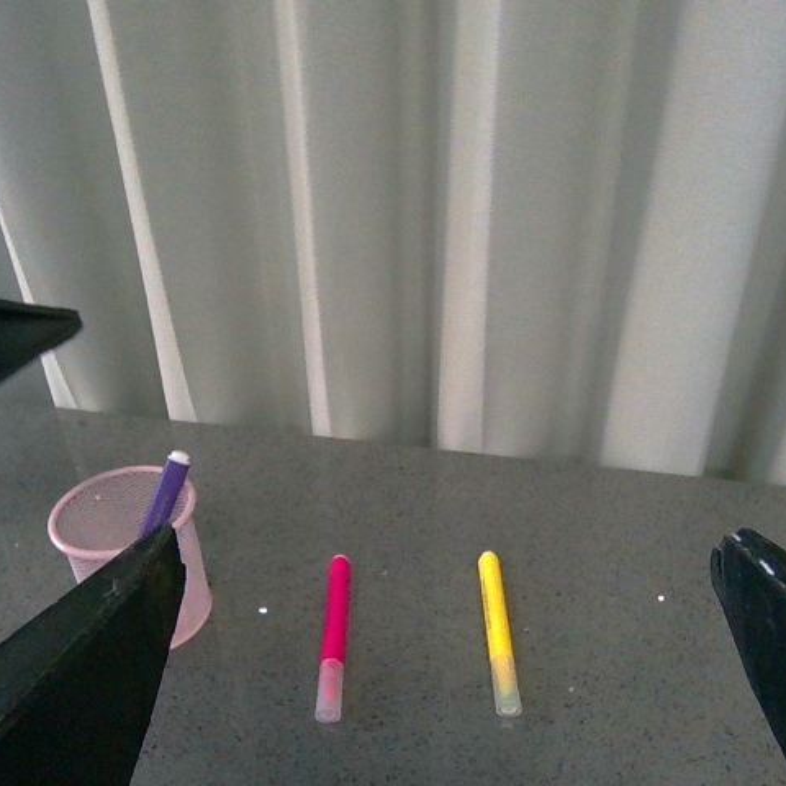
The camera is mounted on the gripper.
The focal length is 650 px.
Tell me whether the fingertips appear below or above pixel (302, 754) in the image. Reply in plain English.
The fingertips appear above pixel (302, 754) in the image.
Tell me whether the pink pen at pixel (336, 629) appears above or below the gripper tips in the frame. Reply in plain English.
The pink pen at pixel (336, 629) appears below the gripper tips in the frame.
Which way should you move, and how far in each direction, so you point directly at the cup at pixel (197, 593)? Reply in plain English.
Aiming the tool tip at the cup at pixel (197, 593) without moving forward requires 138 mm left and 269 mm down.
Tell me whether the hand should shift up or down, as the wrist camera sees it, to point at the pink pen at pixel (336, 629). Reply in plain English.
To line up on the pink pen at pixel (336, 629), the camera view shows the gripper should go down.
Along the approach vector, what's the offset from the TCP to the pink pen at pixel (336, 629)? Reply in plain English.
The axial distance from the jaws to the pink pen at pixel (336, 629) is 229 mm.
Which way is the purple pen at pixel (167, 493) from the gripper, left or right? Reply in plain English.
With the gripper as reference, the purple pen at pixel (167, 493) sits to the left.
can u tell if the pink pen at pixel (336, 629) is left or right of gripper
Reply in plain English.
Relative to the end effector, the pink pen at pixel (336, 629) falls on the left.
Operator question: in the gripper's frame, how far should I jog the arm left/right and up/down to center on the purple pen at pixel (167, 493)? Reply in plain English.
To line the gripper up with the purple pen at pixel (167, 493) in its own frame, it should move 141 mm left and 177 mm down.
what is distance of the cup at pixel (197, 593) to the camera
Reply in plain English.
The depth of the cup at pixel (197, 593) is 448 mm.
